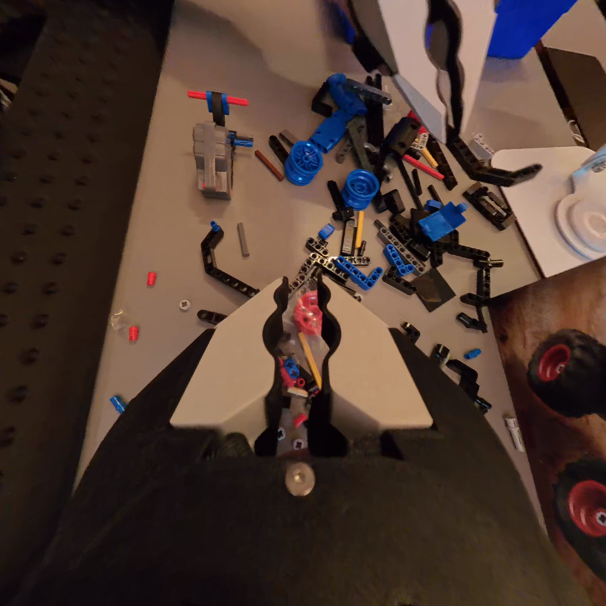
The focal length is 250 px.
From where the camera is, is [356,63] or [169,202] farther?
[356,63]

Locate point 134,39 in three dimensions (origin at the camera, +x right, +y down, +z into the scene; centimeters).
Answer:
(-16.2, -25.2, 24.3)

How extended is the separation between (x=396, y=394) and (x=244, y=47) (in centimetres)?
39.6

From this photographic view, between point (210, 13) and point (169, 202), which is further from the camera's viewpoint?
point (210, 13)

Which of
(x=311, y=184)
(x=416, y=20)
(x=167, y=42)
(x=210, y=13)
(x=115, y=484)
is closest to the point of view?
(x=115, y=484)

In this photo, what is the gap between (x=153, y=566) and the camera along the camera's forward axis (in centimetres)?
3.9

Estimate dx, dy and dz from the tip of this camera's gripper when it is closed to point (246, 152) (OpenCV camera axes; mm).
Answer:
(-56, -131, 95)

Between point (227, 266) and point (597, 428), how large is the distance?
27.0cm

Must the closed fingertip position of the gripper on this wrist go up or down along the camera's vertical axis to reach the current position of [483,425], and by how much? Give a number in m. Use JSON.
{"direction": "down", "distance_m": 0.045}

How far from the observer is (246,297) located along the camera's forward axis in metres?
0.205

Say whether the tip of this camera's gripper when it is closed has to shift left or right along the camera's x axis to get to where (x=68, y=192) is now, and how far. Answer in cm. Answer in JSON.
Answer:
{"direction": "left", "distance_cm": 17.3}

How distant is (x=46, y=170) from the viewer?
190 millimetres

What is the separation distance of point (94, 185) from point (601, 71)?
68.8 cm

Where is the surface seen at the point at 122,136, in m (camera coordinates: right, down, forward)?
(-0.150, -0.139, 0.212)

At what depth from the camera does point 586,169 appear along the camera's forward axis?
0.286 meters

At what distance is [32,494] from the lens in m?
0.137

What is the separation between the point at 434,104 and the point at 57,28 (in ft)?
1.118

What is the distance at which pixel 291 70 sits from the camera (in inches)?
11.40

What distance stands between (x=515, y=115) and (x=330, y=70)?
24.2cm

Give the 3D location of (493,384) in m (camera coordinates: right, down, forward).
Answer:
(0.159, 0.068, 0.212)

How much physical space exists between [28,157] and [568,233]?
0.488 m

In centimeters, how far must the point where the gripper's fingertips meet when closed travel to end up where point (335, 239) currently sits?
9.6

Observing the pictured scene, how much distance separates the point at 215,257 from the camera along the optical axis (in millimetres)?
211

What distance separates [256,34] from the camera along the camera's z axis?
0.980ft

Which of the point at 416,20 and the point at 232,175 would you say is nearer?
the point at 416,20

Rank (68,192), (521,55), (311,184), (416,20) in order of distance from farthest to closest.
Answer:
1. (521,55)
2. (311,184)
3. (68,192)
4. (416,20)

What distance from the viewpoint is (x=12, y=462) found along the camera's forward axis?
13.8 centimetres
